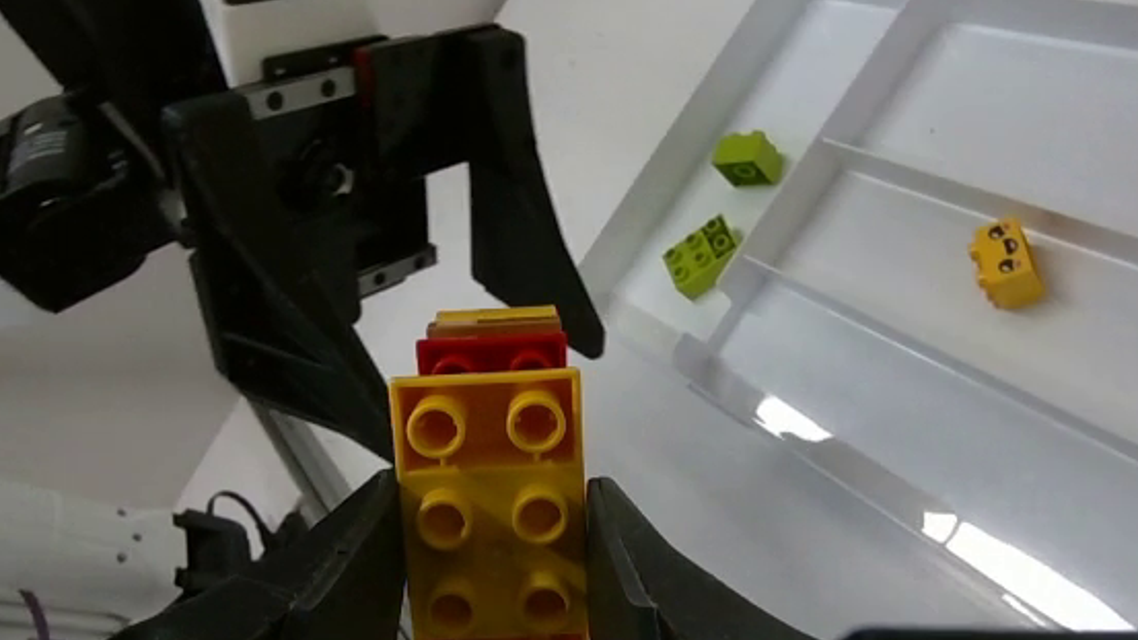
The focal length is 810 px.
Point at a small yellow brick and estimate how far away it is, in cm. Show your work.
Pixel: (1007, 262)
Edge pixels: (992, 223), (1019, 309)
Size in the image = sqrt((1019 - 992)^2 + (309 - 223)^2) = 90 px
Actual size: about 4.4 cm
Distance = focal length * actual size / size in the image = 810 * 4.4 / 90 = 39.6 cm
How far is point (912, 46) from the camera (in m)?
0.467
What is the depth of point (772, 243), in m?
0.485
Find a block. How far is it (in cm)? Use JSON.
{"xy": [490, 515], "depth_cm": 13.5}
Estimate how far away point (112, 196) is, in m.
0.313
